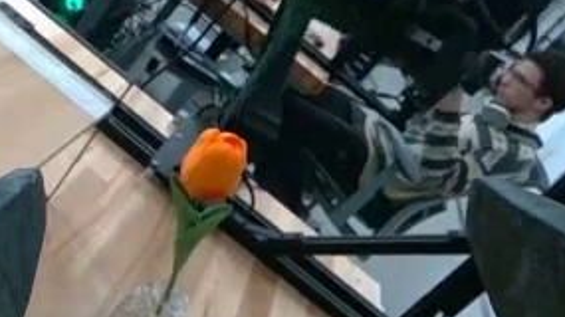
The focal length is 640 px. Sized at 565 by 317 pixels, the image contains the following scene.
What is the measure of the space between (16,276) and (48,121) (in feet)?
1.58

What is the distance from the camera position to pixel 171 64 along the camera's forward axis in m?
2.74

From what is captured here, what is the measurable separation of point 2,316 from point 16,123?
1.517 feet

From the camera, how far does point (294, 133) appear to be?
5.925ft

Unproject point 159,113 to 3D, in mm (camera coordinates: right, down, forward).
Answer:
(-198, -72, 1007)

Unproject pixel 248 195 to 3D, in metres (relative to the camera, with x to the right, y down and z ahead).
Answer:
(-0.054, 0.053, 0.973)

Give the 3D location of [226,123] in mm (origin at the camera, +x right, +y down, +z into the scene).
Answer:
(-75, -46, 832)

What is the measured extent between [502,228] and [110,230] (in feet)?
2.24

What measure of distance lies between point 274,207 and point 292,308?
0.617ft

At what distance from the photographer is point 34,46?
614 millimetres

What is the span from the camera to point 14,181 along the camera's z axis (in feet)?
0.32

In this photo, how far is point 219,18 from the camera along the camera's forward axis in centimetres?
180.5

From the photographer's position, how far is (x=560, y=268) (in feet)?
0.30

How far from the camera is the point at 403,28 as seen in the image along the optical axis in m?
0.54

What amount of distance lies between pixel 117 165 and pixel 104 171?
34 millimetres

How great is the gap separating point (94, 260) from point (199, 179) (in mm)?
361

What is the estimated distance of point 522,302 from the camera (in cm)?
9.9

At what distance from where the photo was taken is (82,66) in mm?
653
